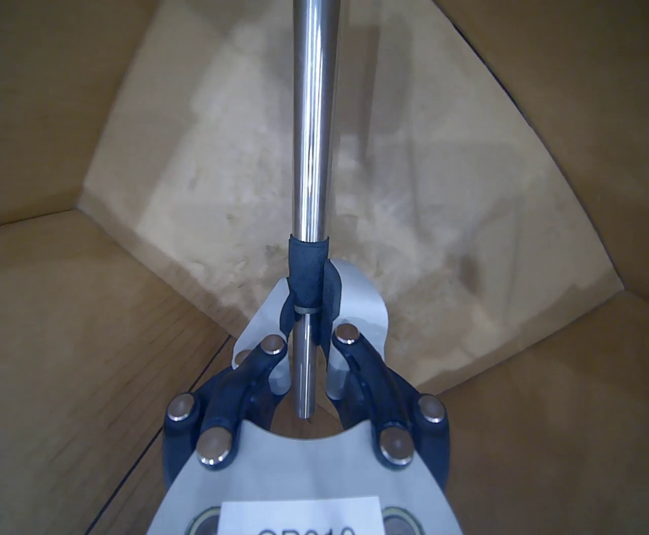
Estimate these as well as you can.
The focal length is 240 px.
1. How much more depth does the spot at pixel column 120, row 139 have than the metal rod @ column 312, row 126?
Around 6.0 cm, I think.
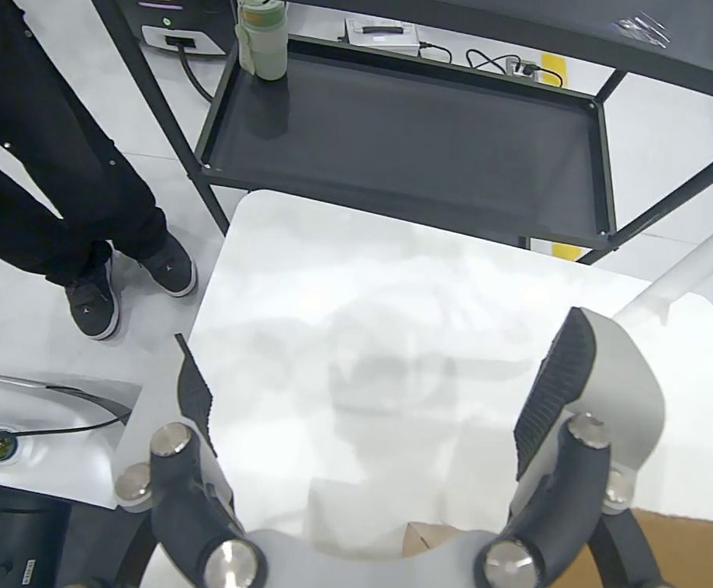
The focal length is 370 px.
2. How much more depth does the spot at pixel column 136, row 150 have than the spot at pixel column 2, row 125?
Around 63.7 cm, I think.
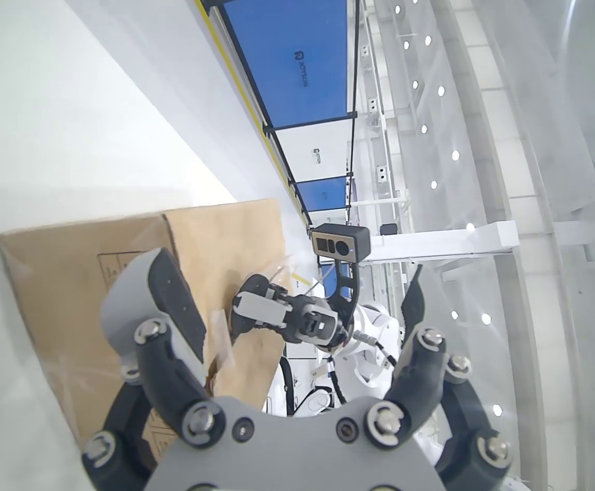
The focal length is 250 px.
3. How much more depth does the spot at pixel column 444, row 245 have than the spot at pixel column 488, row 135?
Around 106.0 cm, I think.
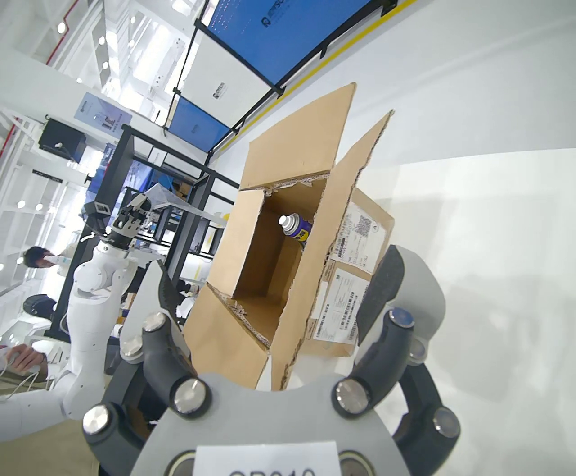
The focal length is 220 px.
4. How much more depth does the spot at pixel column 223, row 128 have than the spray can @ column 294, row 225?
Around 308.1 cm, I think.
